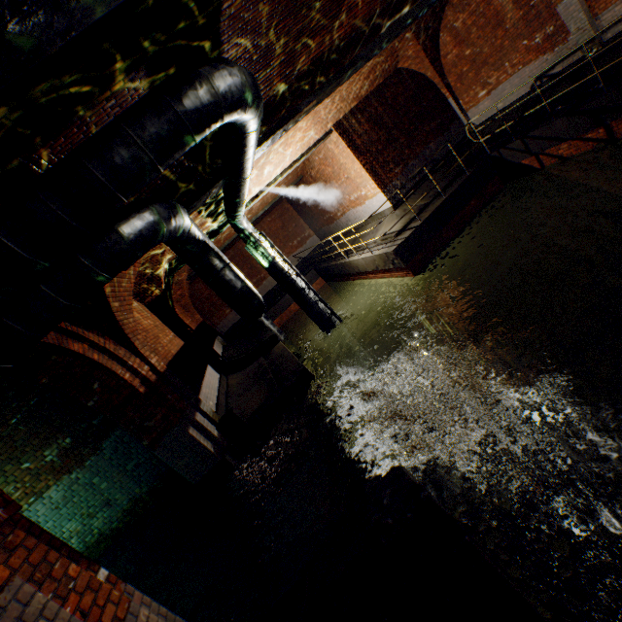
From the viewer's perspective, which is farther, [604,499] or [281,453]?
[604,499]

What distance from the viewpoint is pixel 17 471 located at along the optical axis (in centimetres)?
570

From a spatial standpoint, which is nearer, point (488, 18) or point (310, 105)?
point (310, 105)

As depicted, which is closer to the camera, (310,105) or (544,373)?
(310,105)

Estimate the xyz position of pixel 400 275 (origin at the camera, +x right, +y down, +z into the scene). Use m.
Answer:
(3.23, -1.27, 11.17)

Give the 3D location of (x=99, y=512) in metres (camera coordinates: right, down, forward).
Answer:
(-4.19, 4.00, 6.17)

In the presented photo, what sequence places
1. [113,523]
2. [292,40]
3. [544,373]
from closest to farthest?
[292,40]
[113,523]
[544,373]

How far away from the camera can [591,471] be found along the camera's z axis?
6578 mm

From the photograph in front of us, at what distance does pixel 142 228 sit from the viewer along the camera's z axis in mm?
3797

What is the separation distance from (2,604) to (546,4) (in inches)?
593

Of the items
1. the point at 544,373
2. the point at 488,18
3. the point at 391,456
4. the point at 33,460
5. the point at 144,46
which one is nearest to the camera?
the point at 144,46

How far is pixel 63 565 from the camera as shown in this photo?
2.25m

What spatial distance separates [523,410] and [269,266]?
29.5 feet

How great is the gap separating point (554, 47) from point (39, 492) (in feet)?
56.3

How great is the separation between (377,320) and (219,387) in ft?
35.0

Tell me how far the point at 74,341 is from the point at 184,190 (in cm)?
320

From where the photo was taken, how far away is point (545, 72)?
9930 mm

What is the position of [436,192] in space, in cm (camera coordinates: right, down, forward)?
(463, -435, 1145)

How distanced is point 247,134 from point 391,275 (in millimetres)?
8364

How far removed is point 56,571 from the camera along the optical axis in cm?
219

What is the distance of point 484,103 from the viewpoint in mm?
12023

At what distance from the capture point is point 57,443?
5.84 meters

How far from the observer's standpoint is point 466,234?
10133 millimetres
